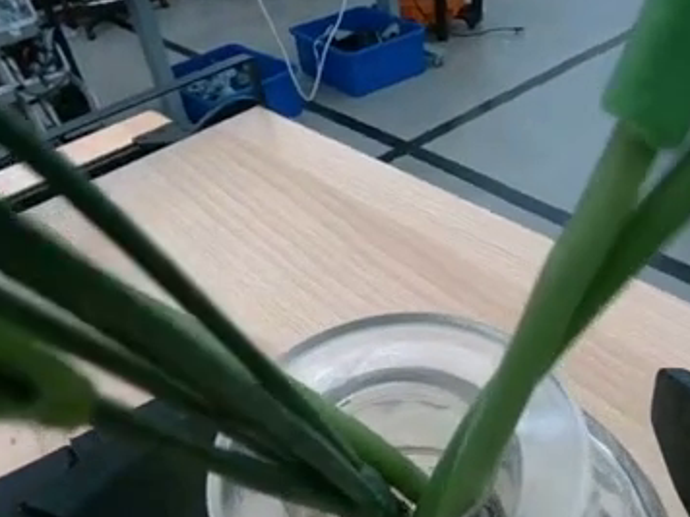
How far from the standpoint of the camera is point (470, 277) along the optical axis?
0.241 m

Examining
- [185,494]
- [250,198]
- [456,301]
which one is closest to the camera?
[185,494]

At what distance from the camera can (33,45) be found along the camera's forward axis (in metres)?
2.013

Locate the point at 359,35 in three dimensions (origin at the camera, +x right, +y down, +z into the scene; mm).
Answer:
(74, -1022, 2935)

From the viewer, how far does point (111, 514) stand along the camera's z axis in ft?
0.222

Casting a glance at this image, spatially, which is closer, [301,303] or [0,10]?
[301,303]

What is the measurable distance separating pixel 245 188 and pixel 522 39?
116.16 inches

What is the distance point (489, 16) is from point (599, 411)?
3403mm

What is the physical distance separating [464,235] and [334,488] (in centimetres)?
19.4

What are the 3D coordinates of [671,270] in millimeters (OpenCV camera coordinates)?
(897, 32, 1663)

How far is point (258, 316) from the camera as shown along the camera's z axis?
24.3cm

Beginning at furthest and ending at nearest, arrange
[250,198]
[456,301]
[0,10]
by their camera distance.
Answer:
[0,10] > [250,198] > [456,301]

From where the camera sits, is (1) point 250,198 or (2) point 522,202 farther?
(2) point 522,202

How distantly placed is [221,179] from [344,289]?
0.393ft

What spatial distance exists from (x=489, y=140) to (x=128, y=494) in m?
2.388

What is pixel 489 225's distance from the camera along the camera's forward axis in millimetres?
266

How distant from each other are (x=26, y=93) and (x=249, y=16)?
182.5 cm

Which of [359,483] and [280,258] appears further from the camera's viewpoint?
[280,258]

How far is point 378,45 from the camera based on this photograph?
271.3cm

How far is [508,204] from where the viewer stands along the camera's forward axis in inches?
78.83

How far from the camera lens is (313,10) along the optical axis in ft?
11.424

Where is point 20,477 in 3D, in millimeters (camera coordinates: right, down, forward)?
(-35, 24, 68)

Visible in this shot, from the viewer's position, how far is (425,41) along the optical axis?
10.039ft
